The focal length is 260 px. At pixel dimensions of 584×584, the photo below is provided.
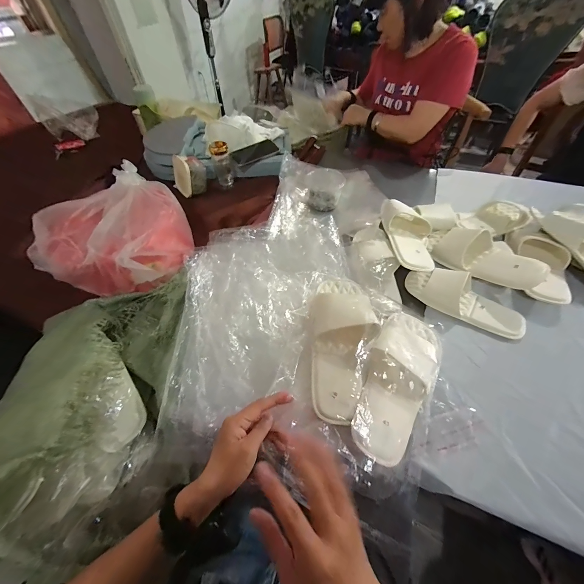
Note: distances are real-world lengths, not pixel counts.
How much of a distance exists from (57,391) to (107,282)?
0.221m

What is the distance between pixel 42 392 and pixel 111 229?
11.43 inches

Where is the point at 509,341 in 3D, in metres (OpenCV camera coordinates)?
(0.416, 0.095, 0.493)

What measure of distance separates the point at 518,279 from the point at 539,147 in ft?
3.489

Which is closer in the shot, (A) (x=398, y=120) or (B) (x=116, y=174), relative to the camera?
(B) (x=116, y=174)

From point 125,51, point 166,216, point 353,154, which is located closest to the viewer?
point 166,216

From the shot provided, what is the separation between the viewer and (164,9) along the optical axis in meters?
1.532

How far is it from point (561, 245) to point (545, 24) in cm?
151.7

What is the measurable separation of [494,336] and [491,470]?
0.237m

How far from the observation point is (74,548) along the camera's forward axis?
1.135ft

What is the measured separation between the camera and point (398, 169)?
1.042 m

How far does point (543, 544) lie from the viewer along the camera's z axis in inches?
26.47

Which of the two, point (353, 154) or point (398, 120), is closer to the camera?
point (398, 120)

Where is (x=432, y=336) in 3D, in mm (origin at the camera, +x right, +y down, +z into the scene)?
(264, 84, 485)

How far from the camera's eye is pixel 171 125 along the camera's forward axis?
0.911m

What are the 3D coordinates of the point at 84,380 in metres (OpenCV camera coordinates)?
(-0.350, 0.150, 0.434)

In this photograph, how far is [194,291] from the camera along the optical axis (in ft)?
1.586

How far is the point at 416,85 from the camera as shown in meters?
0.850

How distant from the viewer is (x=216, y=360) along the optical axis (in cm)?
44.6

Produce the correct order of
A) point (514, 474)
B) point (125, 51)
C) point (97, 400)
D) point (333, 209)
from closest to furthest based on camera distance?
point (514, 474) < point (97, 400) < point (333, 209) < point (125, 51)

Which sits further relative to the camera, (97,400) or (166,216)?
(166,216)

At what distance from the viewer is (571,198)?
0.741 metres

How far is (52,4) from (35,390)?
7.099ft
